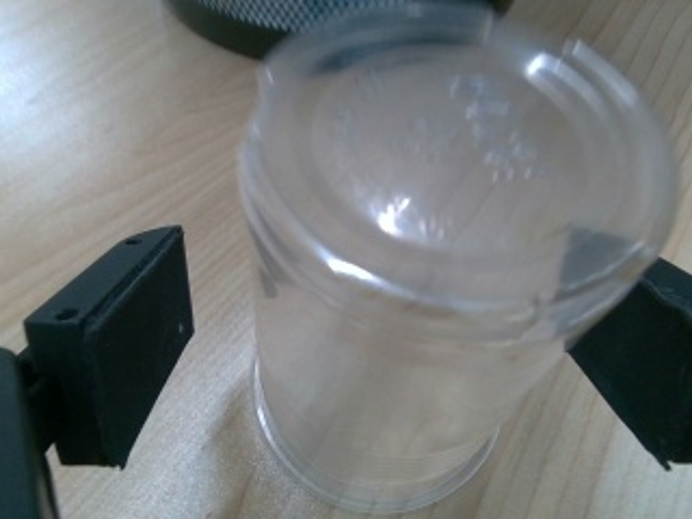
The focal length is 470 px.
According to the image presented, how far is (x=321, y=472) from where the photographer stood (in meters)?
0.120

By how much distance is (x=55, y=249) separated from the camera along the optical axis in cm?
15.2

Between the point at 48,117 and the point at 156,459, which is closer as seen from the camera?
the point at 156,459

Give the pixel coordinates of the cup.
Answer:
(448, 260)

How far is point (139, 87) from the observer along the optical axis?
0.193 m

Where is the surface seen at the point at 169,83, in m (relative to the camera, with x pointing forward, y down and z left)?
(0.195, -0.074, 0.074)

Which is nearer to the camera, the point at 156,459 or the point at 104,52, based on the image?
the point at 156,459

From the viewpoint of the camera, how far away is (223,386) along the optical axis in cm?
13.1

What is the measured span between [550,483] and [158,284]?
10.7cm

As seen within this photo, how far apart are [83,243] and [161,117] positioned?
6.1 cm

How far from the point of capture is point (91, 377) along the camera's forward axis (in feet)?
0.223

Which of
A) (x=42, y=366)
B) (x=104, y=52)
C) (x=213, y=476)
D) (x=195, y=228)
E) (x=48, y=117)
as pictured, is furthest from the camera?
(x=104, y=52)

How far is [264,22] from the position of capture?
0.630 ft

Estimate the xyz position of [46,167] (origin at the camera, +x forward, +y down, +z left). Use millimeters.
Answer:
(170, -34, 109)

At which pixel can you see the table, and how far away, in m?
(16, 130), 0.179 m

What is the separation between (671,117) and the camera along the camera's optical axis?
7.62 inches

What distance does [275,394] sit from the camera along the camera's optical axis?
124 mm

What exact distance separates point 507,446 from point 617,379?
0.155ft

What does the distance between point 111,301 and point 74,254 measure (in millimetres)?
93
